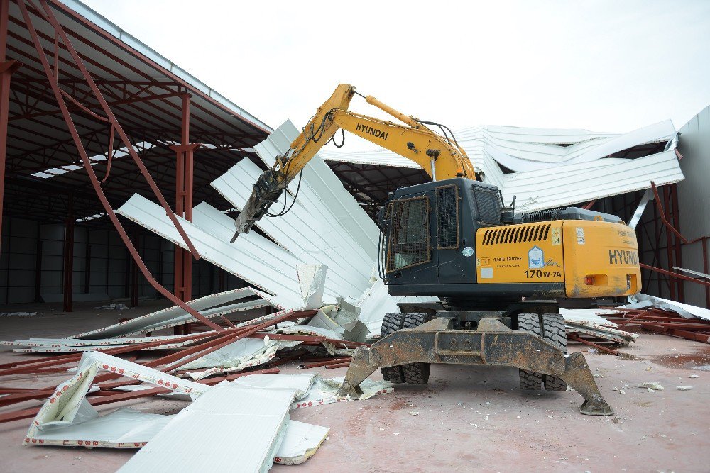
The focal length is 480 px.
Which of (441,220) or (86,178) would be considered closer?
(441,220)

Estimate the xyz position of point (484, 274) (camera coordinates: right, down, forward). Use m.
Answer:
(1.76, 0.51, 6.55)

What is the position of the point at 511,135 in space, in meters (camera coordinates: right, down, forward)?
(8.04, -5.21, 24.78)

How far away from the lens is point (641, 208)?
52.5 feet

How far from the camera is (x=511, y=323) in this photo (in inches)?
275

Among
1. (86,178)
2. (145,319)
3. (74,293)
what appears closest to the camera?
(145,319)

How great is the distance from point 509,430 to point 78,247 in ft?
128

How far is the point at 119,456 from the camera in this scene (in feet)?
13.7

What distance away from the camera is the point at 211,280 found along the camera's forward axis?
43250 mm

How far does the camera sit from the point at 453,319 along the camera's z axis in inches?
269

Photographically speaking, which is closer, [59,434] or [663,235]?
[59,434]

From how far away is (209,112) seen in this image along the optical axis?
16.0 m

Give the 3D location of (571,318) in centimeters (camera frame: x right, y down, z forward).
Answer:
(502, 190, 1122)

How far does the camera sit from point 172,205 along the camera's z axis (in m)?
29.1

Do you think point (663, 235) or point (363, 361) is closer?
point (363, 361)

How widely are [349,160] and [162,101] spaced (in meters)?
6.97

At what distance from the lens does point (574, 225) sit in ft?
19.5

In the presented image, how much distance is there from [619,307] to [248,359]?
12.7 meters

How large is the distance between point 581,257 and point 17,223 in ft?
122

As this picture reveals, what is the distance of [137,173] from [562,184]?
64.0 ft

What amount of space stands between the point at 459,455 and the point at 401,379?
2.68 m

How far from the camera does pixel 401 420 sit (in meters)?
5.29

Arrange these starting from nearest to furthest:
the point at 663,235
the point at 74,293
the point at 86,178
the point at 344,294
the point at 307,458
the point at 307,458
the point at 344,294
the point at 663,235
the point at 86,178
the point at 74,293
